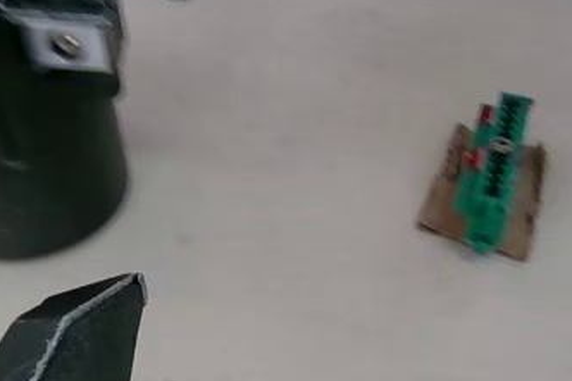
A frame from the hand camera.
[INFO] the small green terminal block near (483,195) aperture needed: 0.5 inches
